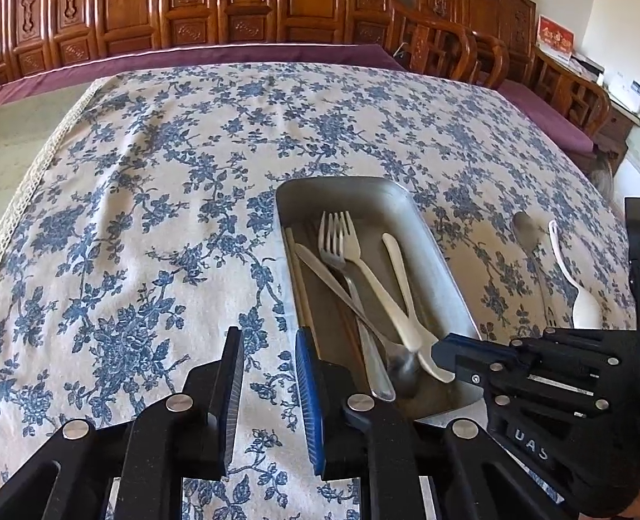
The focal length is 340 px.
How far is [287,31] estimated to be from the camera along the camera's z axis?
3.586 ft

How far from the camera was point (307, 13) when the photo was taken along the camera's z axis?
1.061 m

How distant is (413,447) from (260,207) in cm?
29.5

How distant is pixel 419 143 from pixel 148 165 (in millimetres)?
375

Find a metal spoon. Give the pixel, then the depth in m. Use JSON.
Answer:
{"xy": [405, 367], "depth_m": 0.244}

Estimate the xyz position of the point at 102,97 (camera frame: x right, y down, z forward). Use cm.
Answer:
(-38.0, -29.4, 47.1)

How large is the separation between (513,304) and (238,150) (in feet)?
1.166

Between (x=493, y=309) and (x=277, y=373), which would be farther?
(x=493, y=309)

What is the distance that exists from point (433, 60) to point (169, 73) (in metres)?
0.815

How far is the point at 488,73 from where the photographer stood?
93.9 cm

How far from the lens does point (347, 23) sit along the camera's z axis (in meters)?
1.114

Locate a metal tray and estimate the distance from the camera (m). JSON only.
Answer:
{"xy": [383, 191], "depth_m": 0.313}

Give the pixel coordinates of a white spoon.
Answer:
(584, 308)

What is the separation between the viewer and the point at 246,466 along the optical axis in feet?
0.614

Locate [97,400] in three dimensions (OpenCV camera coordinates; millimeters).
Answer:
(-154, 102, 191)

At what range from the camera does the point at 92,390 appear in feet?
0.638

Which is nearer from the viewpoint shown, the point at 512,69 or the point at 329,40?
the point at 329,40

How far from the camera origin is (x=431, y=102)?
598 mm

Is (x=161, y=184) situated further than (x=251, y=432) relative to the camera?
Yes

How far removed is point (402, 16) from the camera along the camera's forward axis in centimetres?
105.0
